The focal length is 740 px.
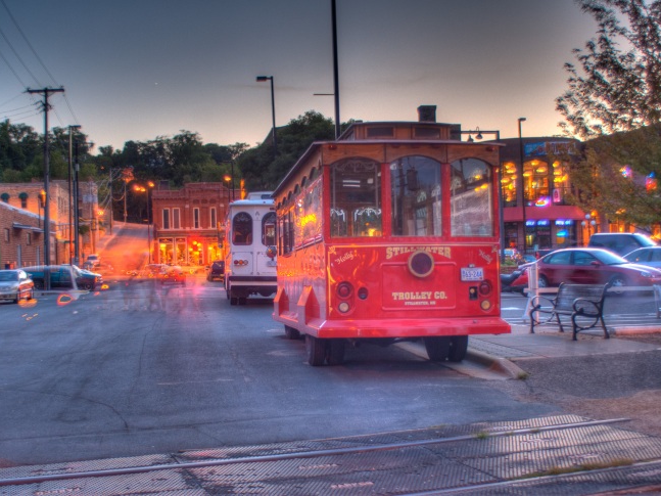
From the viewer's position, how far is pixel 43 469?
5.89 metres

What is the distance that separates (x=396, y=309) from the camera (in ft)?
32.2

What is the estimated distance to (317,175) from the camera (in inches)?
403

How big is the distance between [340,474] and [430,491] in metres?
0.79

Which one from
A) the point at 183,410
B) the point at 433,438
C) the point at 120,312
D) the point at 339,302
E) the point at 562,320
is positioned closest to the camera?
the point at 433,438

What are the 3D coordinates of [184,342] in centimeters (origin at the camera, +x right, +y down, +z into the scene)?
(-283, 182, 1428)

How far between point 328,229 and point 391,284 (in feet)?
3.66

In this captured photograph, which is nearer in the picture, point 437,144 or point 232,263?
point 437,144

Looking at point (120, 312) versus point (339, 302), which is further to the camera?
point (120, 312)

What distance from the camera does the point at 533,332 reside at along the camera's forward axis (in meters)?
13.4

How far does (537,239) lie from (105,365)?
51.7m

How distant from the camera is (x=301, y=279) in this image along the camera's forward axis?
1170 centimetres

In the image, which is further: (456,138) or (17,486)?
(456,138)

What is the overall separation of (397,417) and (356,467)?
6.03ft

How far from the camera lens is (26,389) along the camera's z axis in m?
9.59

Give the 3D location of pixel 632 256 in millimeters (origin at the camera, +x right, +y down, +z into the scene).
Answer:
(9762, 264, 23966)

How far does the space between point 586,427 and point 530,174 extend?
50.8 m

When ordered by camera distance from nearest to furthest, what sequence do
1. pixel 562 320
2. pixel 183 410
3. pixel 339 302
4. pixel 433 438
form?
1. pixel 433 438
2. pixel 183 410
3. pixel 339 302
4. pixel 562 320

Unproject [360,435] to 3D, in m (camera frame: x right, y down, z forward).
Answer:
(0.27, 1.73, 6.83)

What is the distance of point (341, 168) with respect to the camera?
9.89 metres

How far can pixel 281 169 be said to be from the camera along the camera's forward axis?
4681cm

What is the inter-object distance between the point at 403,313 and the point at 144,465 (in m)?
4.68

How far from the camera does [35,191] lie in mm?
70551
